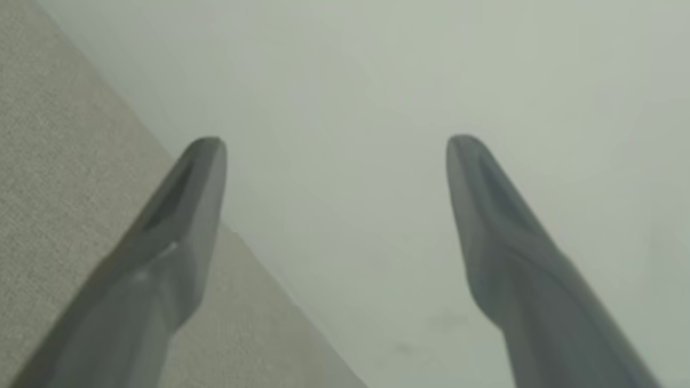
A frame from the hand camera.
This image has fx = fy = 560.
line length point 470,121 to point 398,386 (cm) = 54
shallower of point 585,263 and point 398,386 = point 585,263
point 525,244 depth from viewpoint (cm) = 8
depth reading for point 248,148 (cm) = 68
